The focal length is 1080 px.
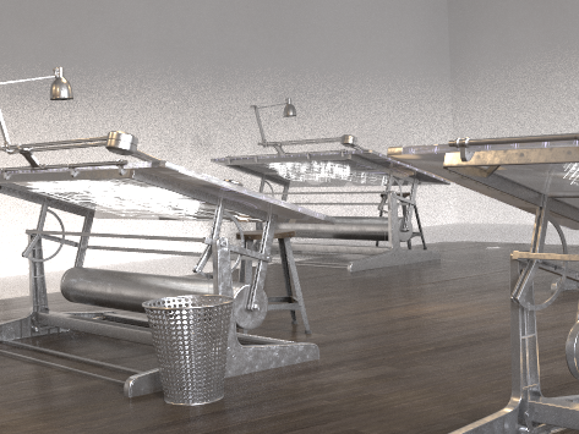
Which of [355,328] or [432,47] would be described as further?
[432,47]

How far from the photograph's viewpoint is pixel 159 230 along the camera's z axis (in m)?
10.2

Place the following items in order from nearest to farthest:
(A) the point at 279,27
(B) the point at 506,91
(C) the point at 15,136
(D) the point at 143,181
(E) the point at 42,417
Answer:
(E) the point at 42,417, (D) the point at 143,181, (C) the point at 15,136, (A) the point at 279,27, (B) the point at 506,91

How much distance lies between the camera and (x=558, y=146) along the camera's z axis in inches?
106

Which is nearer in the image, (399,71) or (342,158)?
(342,158)

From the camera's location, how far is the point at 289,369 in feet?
15.0

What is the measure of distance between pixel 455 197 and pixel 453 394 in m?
8.97

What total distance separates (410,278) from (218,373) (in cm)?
376

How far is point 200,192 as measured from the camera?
4.46 m

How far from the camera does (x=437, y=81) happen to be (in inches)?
496

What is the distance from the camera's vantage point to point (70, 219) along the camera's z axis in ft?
31.5

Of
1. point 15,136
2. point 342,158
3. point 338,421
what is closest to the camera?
point 338,421

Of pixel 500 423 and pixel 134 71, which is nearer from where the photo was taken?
pixel 500 423

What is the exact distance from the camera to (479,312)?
5.91 m

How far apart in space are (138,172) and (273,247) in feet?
17.7

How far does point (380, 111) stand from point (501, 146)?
365 inches

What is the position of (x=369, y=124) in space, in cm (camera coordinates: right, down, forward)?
(87, -102, 1193)

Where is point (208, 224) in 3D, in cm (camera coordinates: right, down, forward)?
(-79, 7, 1057)

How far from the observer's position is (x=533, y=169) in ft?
9.77

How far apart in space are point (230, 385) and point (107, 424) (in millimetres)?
684

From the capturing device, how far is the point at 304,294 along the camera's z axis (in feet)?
23.1

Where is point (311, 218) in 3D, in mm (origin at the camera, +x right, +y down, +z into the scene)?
(92, 5, 4608)

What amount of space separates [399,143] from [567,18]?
7.24 ft
